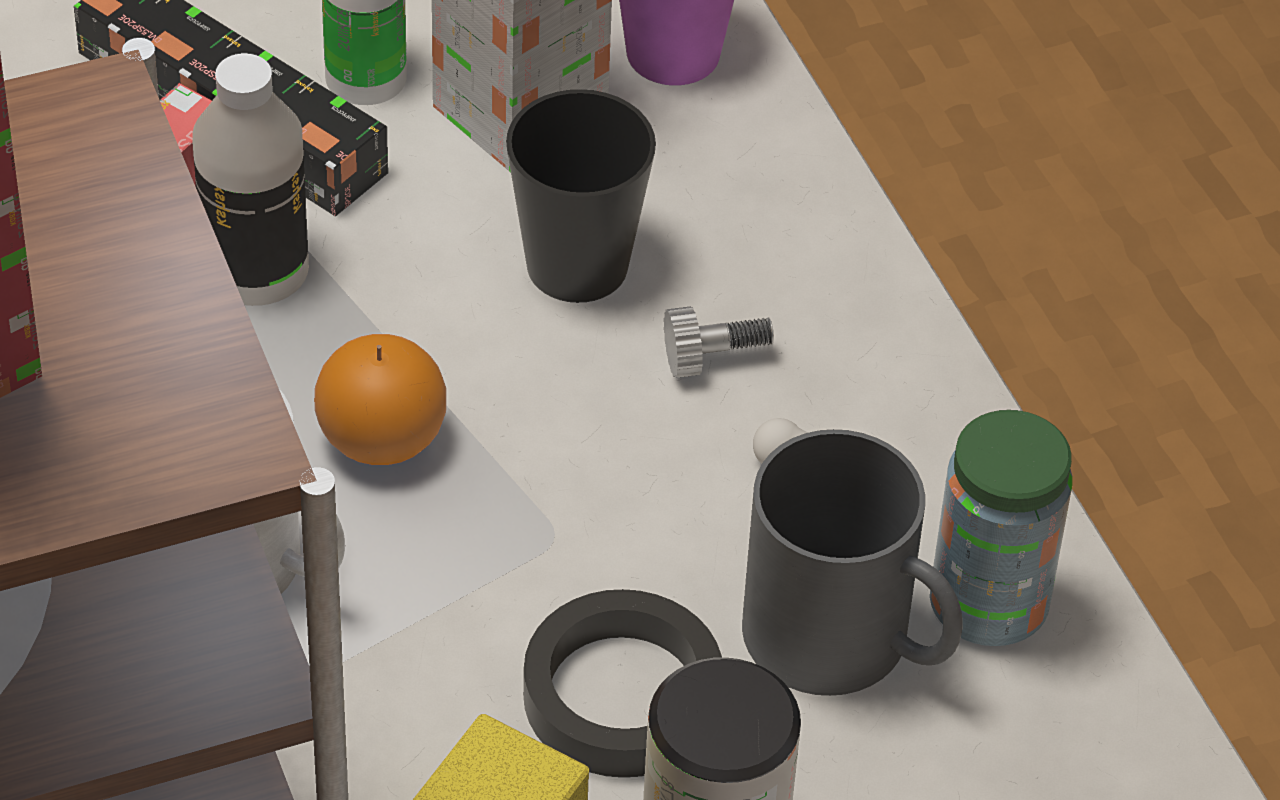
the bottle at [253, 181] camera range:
7ft
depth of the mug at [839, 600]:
6ft
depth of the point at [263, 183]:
7ft
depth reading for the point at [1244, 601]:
10ft
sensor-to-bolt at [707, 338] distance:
7ft
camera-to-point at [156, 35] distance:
7ft
